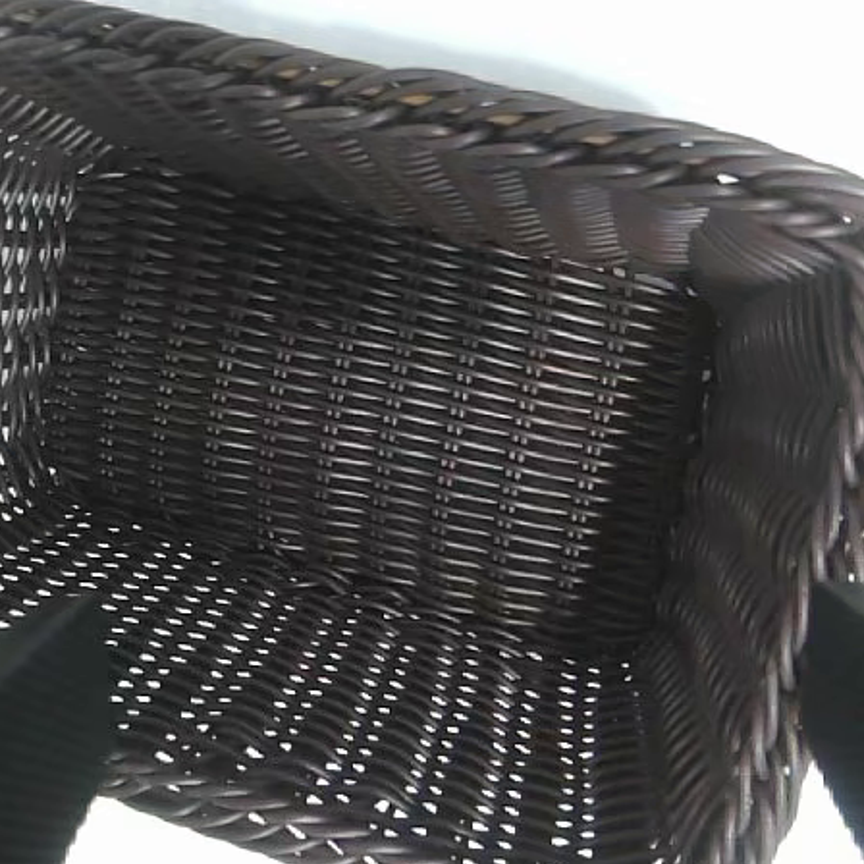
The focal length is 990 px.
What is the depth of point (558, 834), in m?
0.25
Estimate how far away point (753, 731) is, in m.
0.21
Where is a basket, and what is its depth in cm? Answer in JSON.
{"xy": [452, 417], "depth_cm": 31.2}
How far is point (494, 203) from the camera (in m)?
0.26
